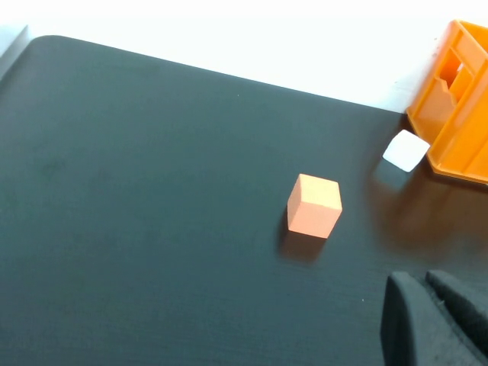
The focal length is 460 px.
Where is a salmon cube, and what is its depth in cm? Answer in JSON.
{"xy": [314, 206], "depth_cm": 39.7}
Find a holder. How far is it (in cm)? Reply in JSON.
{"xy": [457, 114], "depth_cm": 52.3}
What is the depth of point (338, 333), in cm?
34.3
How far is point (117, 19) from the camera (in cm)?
59.2
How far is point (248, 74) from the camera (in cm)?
63.1
